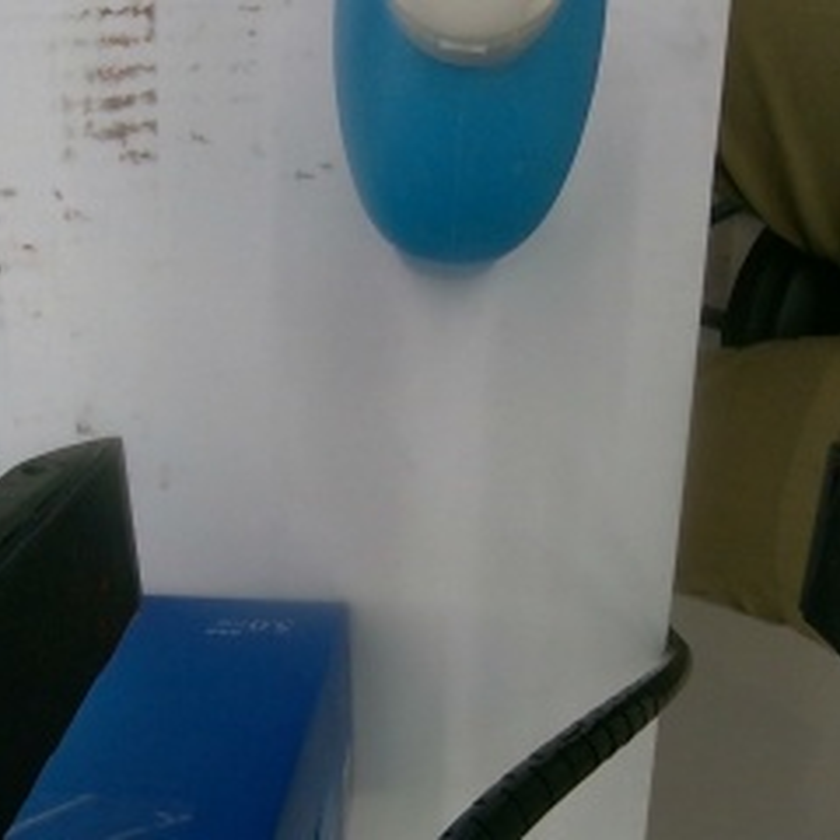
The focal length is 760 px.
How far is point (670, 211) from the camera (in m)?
0.303
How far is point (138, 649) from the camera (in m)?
0.292
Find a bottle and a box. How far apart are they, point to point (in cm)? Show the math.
Bottle: at (467, 134), depth ≈ 14.0 cm
Box: at (190, 719), depth ≈ 24.6 cm
Offset in the image plane ≈ 16.9 cm
Depth offset = 24.6 - 14.0 = 10.6 cm
Straight-line distance = √(offset in the image plane² + depth offset²) = √(16.9² + 10.6²) = 19.9 cm
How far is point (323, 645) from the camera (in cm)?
29.6
